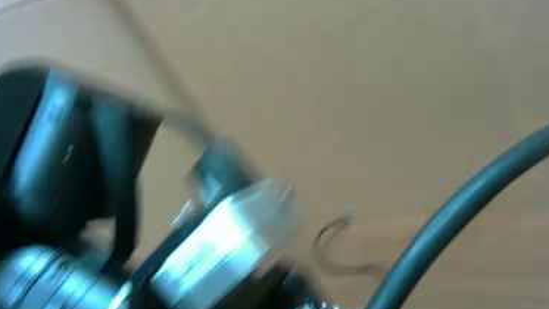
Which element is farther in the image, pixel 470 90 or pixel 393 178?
pixel 393 178

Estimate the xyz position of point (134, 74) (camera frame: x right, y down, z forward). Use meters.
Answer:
(-0.288, -0.169, 1.055)

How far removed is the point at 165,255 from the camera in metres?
0.199

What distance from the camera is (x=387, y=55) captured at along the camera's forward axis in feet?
2.150

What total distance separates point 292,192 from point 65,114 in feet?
2.701

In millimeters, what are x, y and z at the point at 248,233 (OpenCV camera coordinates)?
(-9, 29, 176)

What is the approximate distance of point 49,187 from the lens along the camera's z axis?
0.223 meters

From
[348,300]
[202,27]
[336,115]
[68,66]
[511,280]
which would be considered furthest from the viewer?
[68,66]

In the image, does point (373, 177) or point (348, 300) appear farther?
point (373, 177)

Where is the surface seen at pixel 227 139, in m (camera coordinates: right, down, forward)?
(-0.097, -0.034, 1.061)

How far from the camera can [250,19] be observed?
31.01 inches

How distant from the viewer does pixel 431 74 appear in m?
0.629

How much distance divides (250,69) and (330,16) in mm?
227

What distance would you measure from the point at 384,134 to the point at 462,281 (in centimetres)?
25.7

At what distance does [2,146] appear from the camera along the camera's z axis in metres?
0.225

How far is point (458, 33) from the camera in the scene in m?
0.566

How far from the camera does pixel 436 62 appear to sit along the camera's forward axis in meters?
0.613

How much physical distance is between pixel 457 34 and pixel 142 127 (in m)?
0.463

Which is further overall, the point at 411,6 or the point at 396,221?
the point at 396,221

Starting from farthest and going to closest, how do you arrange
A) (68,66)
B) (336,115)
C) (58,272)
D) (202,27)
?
(68,66) → (202,27) → (336,115) → (58,272)

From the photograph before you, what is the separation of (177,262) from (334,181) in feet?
2.408

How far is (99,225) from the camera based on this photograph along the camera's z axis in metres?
0.238

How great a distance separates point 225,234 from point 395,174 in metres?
0.655
